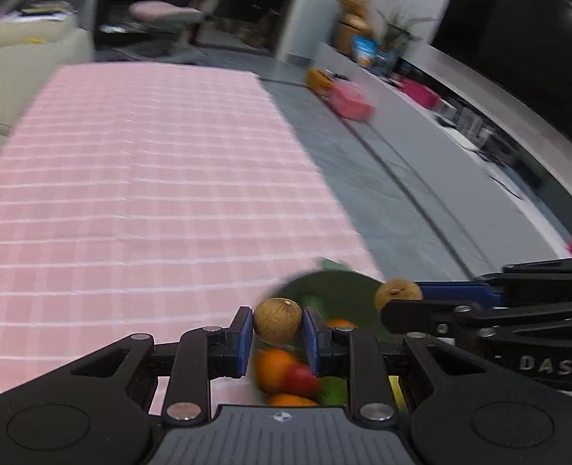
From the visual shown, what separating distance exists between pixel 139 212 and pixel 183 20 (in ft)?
6.06

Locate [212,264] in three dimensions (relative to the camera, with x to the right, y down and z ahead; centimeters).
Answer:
(-8.7, 3.7, 38.2)

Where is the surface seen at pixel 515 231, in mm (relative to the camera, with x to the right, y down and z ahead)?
(1003, -6, 1179)

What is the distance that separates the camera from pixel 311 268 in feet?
1.40

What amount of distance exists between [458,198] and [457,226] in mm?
146

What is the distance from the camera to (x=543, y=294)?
0.13m

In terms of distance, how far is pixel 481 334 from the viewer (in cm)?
9.9

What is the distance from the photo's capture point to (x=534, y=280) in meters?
0.13

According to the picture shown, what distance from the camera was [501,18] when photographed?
3.775ft

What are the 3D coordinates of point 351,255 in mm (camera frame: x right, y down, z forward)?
(93, 32, 466)

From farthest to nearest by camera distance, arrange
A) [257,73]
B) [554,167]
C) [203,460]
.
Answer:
1. [257,73]
2. [554,167]
3. [203,460]

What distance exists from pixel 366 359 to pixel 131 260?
1.084ft

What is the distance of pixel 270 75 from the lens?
2.28 m

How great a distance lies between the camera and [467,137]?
5.034 feet

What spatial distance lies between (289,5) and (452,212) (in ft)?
7.44

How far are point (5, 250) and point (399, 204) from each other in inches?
56.29

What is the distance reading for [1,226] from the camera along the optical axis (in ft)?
1.01

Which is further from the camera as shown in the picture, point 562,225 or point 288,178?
point 562,225

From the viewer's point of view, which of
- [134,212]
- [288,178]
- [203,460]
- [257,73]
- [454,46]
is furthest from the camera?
[257,73]

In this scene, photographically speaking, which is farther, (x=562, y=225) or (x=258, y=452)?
(x=562, y=225)

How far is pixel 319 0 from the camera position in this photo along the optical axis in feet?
7.57

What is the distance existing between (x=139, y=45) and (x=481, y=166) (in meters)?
2.30
